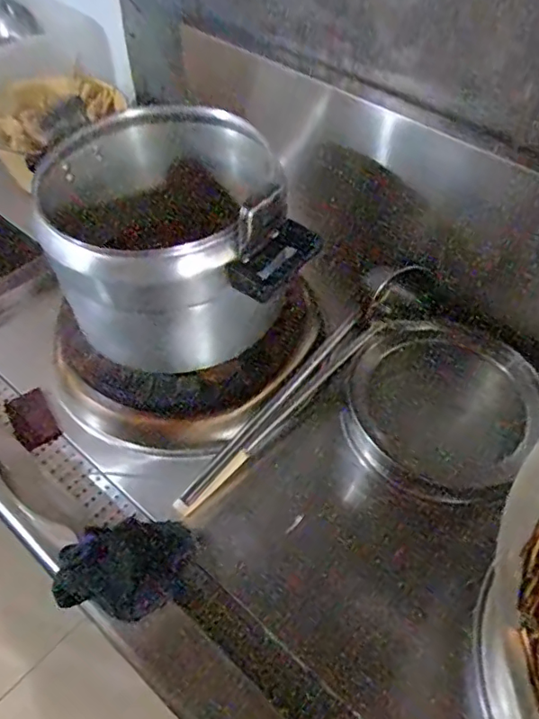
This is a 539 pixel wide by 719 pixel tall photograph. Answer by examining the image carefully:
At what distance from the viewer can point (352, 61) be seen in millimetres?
951

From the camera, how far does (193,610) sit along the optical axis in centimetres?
69.7

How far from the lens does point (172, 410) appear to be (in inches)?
33.98

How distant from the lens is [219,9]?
1106mm

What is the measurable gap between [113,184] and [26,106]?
1.389 feet

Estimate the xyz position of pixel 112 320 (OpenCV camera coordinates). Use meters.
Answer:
(-0.216, -0.054, 0.773)

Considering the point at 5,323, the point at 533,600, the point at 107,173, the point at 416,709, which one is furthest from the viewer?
the point at 5,323

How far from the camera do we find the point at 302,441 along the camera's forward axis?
84.5 cm

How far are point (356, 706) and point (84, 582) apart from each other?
1.181 ft

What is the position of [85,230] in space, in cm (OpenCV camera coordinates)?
(-28.8, -20.3, 88.5)

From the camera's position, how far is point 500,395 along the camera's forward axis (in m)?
0.88

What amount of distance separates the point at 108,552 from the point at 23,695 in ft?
2.94

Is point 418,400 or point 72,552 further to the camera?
point 418,400

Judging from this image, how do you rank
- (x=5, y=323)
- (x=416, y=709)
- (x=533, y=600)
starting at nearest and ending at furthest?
1. (x=533, y=600)
2. (x=416, y=709)
3. (x=5, y=323)

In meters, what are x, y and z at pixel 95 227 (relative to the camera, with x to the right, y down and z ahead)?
(-0.275, -0.209, 0.893)

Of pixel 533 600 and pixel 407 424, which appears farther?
pixel 407 424

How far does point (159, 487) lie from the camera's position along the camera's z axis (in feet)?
2.85

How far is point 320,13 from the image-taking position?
945 millimetres

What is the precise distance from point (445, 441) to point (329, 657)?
35.3 centimetres

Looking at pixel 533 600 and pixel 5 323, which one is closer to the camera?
pixel 533 600

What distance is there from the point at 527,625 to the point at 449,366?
1.492 ft

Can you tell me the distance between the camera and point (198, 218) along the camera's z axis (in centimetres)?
100.8

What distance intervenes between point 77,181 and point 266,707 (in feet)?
2.46
